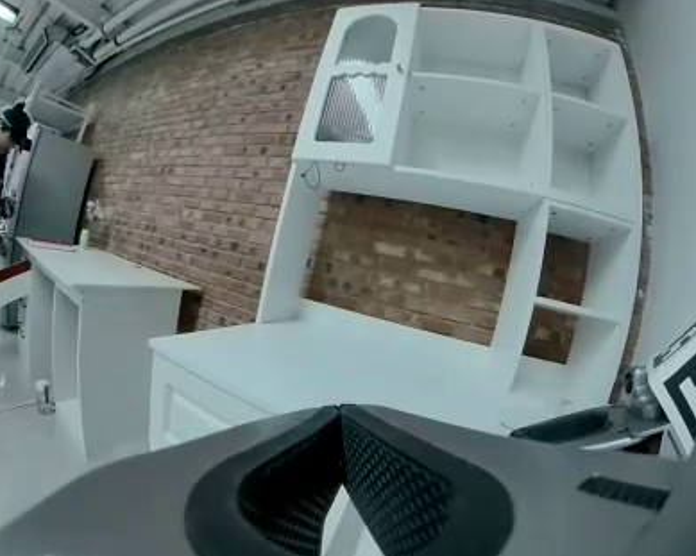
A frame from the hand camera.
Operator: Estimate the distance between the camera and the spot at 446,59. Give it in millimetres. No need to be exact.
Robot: about 888 millimeters
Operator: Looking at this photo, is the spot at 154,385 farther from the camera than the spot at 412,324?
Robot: no
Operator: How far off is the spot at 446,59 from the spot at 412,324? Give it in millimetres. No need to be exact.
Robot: about 1058 millimeters
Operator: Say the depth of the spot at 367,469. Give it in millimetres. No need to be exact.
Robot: about 85 millimeters
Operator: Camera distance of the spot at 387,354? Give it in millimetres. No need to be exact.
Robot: about 751 millimeters
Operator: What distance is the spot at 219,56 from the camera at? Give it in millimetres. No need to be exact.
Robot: about 1294 millimeters
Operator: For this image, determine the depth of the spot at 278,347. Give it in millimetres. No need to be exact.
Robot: about 610 millimeters
